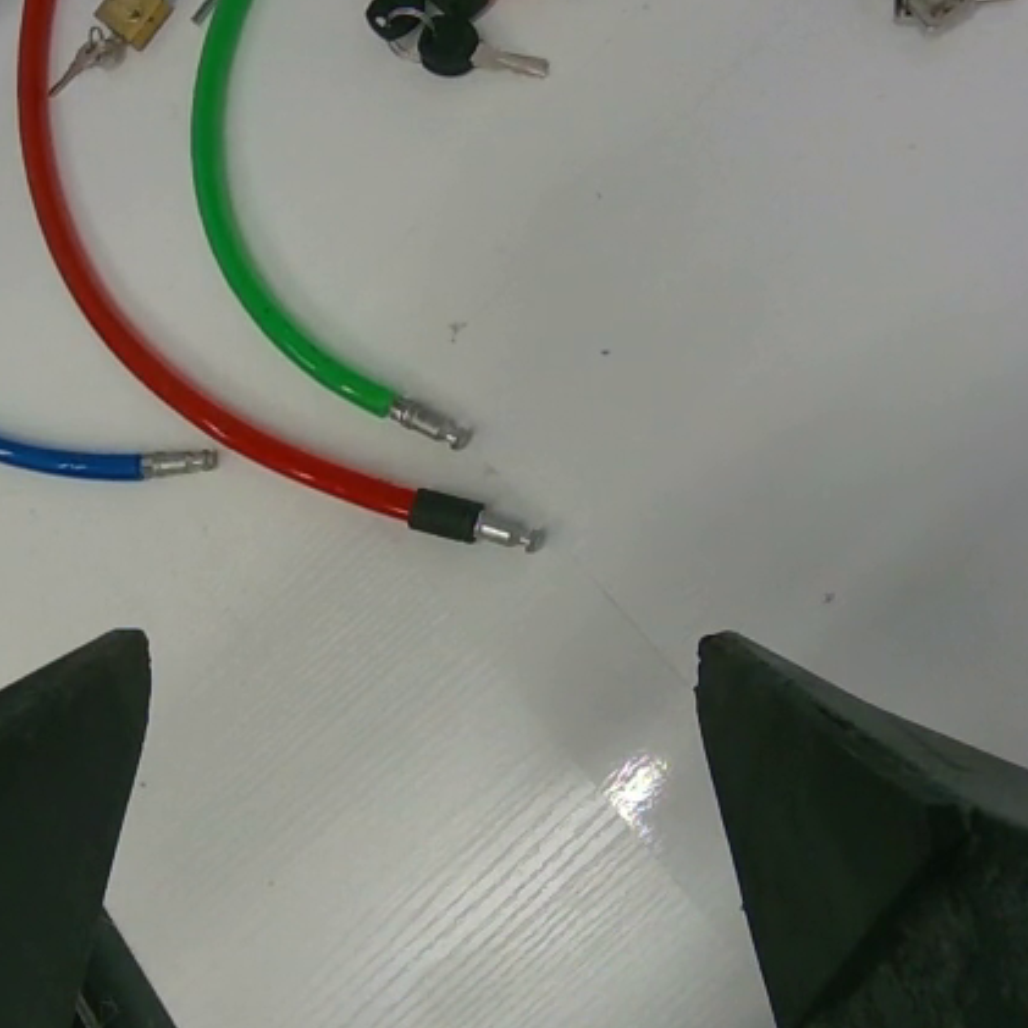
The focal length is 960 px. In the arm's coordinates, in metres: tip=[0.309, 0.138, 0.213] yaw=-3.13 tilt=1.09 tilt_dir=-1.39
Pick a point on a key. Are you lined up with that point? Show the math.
Key: at (452, 50)
Spot straight below the gripper: (606, 696)
Offset right in the image: about -0.050 m
Offset up in the image: about 0.261 m
Image right, in the arm's axes = (cos(yaw), sin(yaw)) = (cos(-3.13), sin(-3.13)) = (-1.000, -0.012)
Image up, in the arm's axes = (-sin(yaw), cos(yaw)) = (0.012, -1.000)
Move = offset right * image right + offset up * image up = -0.050 * (-1.000, -0.012) + 0.261 * (0.012, -1.000) = (0.053, -0.260) m
Goal = tip + move = (0.309, 0.138) + (0.053, -0.260) = (0.362, -0.122) m
Length of the move = sqrt(0.053^2 + (-0.260)^2) = 0.265 m
Lined up (within 0.02 m)? 0.265 >= 0.02, so no
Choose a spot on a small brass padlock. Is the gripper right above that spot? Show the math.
Small brass padlock: at (133, 13)
Spot straight below the gripper: (606, 696)
Offset right in the image: about -0.207 m
Offset up in the image: about 0.320 m
Image right, in the arm's axes = (cos(yaw), sin(yaw)) = (cos(-3.13), sin(-3.13)) = (-1.000, -0.012)
Image up, in the arm's axes = (-sin(yaw), cos(yaw)) = (0.012, -1.000)
Move = offset right * image right + offset up * image up = -0.207 * (-1.000, -0.012) + 0.320 * (0.012, -1.000) = (0.211, -0.318) m
Goal = tip + move = (0.309, 0.138) + (0.211, -0.318) = (0.520, -0.180) m
Length of the move = sqrt(0.211^2 + (-0.318)^2) = 0.382 m
Lined up (within 0.02 m)? 0.382 >= 0.02, so no
